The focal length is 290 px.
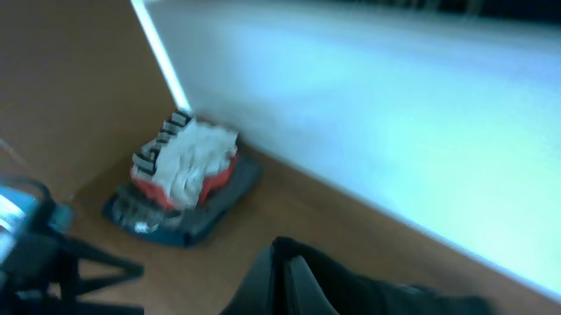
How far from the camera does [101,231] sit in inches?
26.61

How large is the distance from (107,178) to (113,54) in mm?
338

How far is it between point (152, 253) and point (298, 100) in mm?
459

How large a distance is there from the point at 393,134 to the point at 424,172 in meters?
0.088

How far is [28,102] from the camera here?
63.1 centimetres

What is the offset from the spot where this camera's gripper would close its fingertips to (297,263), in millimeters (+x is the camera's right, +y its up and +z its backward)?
(6, 6, 18)

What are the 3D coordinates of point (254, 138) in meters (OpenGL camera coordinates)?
(-0.065, 0.050, -0.800)

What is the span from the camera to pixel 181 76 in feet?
2.813

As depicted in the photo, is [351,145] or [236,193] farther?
[236,193]

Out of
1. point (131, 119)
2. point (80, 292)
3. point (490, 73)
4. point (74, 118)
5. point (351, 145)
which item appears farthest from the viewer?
point (131, 119)

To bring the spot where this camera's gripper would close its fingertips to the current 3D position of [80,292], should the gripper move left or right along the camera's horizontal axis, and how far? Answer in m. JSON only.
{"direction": "left", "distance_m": 0.197}

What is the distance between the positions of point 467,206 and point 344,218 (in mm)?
236

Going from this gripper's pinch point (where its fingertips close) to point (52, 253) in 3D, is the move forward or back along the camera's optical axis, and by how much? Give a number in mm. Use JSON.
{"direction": "forward", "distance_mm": 151}

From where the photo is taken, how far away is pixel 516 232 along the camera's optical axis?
444 mm

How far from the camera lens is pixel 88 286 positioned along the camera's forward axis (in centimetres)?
28.5

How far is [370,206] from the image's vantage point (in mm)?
639

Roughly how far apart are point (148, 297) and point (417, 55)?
0.628 m

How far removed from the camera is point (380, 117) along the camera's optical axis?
479mm

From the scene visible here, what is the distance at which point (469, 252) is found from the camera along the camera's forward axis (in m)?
0.536

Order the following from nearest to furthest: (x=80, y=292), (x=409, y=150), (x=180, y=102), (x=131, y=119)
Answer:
(x=80, y=292), (x=409, y=150), (x=131, y=119), (x=180, y=102)

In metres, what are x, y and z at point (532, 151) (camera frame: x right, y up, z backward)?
(0.324, 0.006, -0.359)

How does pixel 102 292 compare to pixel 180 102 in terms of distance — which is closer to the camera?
pixel 102 292

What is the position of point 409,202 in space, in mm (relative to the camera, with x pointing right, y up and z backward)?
(259, -91, -558)

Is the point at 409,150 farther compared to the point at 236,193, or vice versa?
the point at 236,193

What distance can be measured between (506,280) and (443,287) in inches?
4.30

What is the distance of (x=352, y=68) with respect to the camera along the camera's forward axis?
1.498 ft

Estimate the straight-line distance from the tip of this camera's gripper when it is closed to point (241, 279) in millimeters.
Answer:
512
